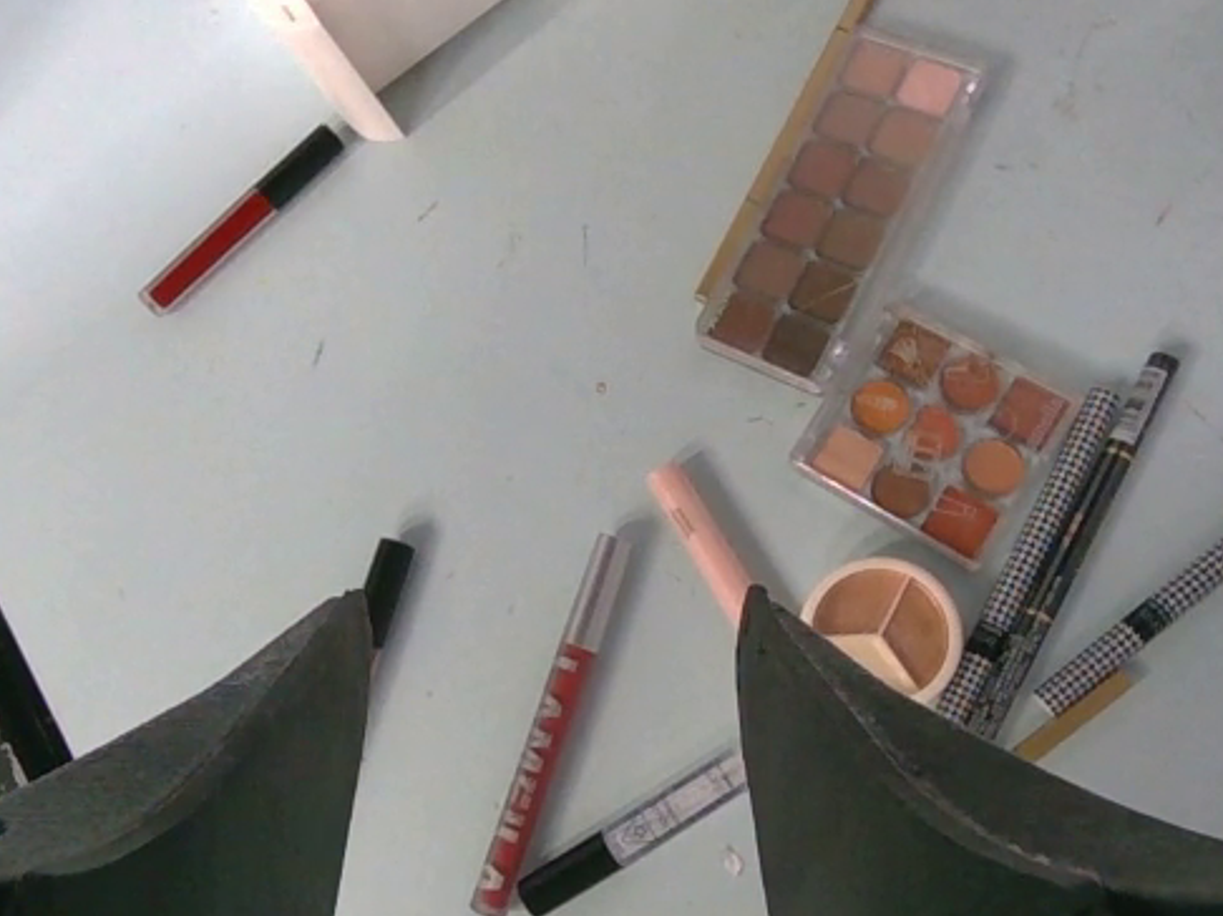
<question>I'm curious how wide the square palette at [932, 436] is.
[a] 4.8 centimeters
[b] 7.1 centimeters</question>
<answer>[b] 7.1 centimeters</answer>
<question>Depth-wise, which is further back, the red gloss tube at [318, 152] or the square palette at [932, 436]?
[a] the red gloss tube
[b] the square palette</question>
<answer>[a] the red gloss tube</answer>
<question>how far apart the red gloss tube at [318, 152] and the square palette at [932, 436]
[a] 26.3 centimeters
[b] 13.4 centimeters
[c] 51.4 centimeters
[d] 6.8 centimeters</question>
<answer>[a] 26.3 centimeters</answer>
